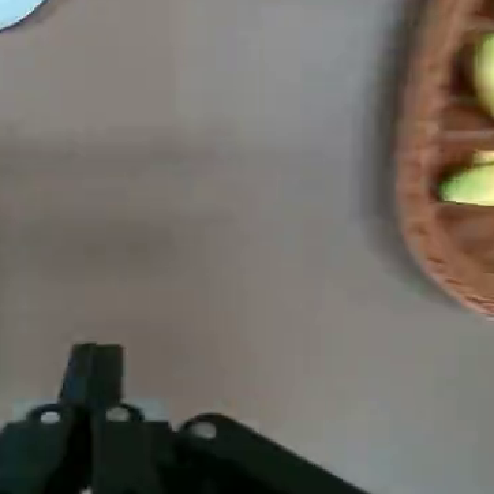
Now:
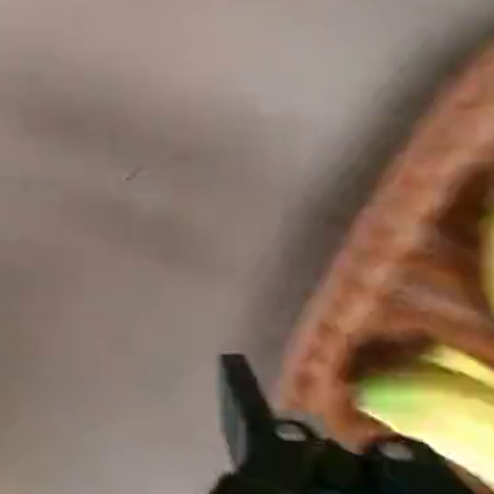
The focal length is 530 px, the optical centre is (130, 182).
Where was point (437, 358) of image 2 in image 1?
[479, 159]
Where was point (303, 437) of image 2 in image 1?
on the gripper
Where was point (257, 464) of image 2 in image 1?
on the gripper
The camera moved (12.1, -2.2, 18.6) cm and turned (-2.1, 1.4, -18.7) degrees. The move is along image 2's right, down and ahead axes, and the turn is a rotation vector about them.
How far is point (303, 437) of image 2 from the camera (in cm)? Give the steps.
In image 1: it moves with the camera, so can't triangulate
Depth by eye ≈ 9.8 cm
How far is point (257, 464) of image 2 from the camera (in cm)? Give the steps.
In image 1: it moves with the camera, so can't triangulate
Depth by eye ≈ 9.0 cm
